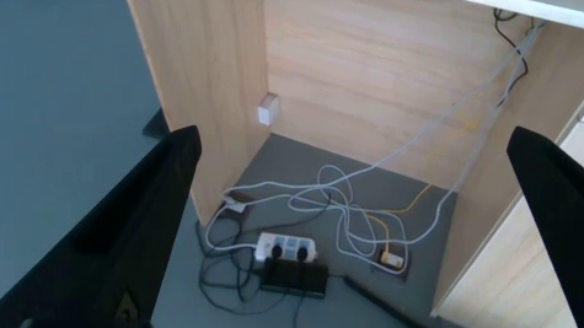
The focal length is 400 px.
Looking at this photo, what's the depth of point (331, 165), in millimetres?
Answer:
1418
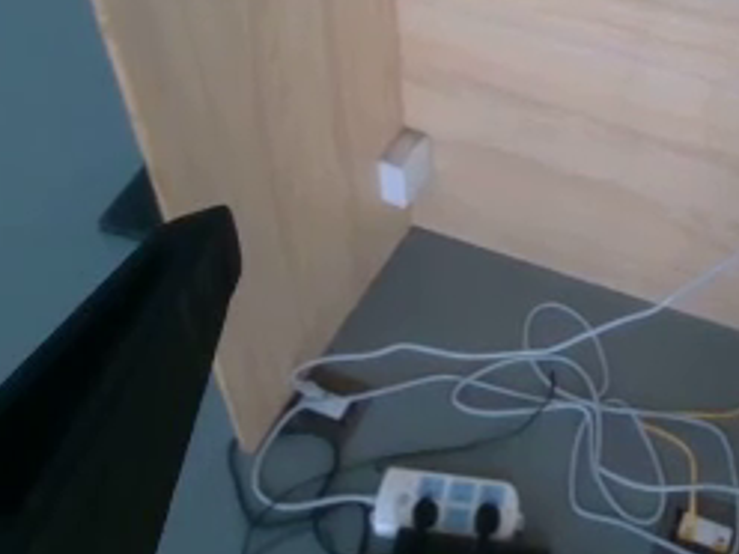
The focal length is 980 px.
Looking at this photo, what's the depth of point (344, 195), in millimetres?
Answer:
1285
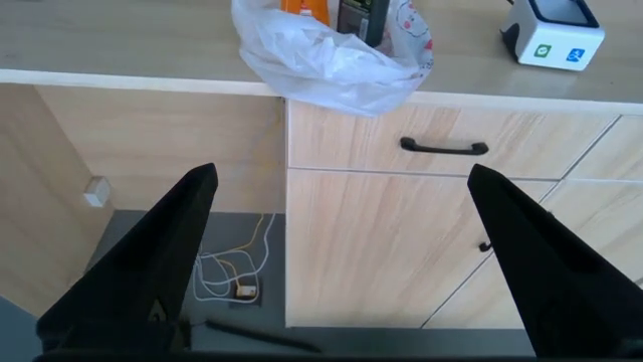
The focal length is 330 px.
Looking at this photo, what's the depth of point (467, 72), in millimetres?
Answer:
440
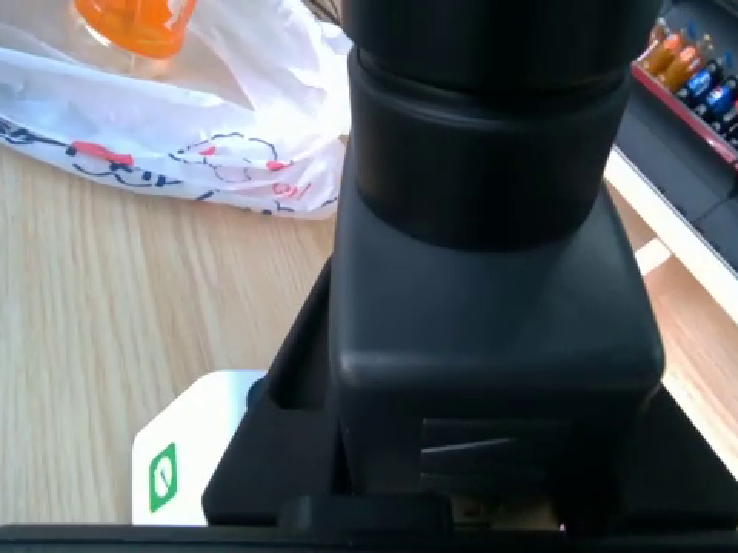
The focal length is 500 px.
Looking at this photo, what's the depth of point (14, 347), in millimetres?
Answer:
184
